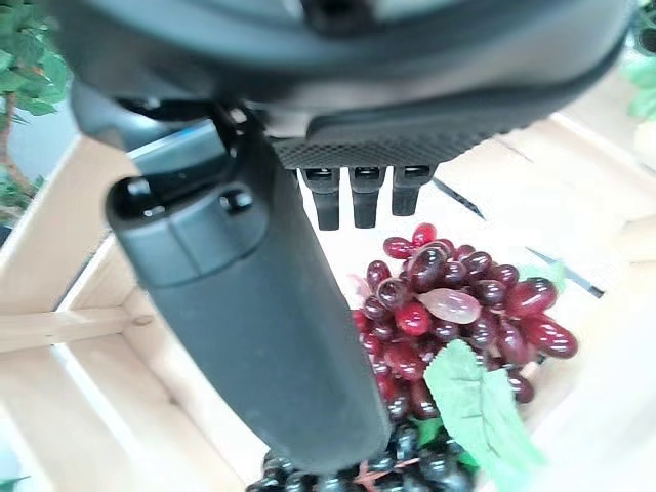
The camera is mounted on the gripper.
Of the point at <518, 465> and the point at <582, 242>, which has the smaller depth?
the point at <518, 465>
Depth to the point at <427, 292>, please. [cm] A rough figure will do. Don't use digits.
nineteen centimetres
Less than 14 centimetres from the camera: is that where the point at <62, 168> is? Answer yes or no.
no
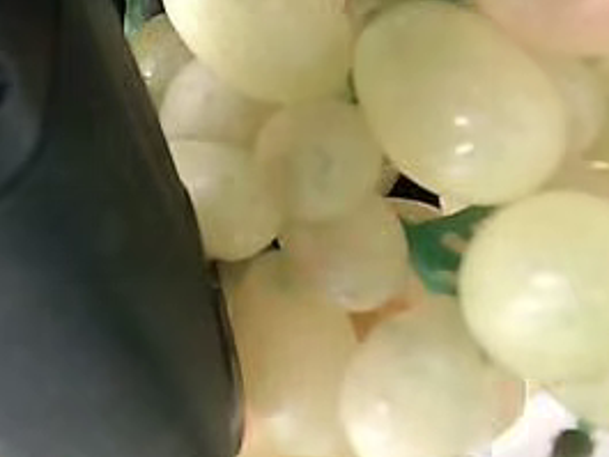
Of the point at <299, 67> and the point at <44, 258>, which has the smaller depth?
the point at <44, 258>
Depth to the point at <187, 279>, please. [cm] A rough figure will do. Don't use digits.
seven centimetres
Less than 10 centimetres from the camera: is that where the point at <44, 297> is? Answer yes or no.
yes
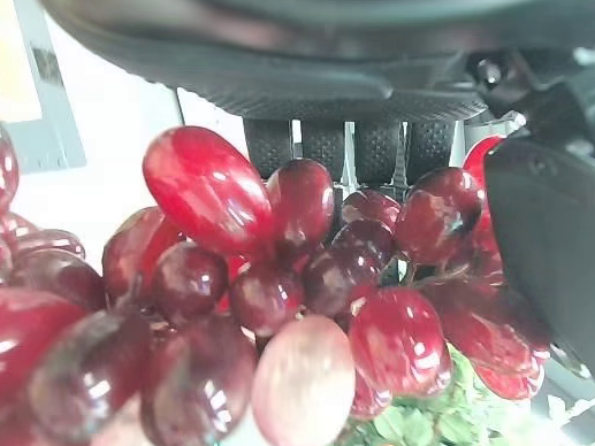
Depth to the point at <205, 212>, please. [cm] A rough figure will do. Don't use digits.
eight centimetres
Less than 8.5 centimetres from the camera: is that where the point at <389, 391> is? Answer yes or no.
yes
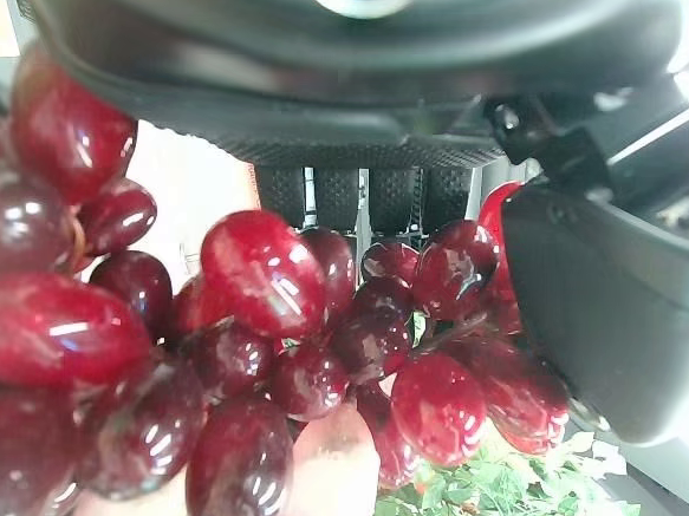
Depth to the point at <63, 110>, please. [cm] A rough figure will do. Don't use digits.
seven centimetres
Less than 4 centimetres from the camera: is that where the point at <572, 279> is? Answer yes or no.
no
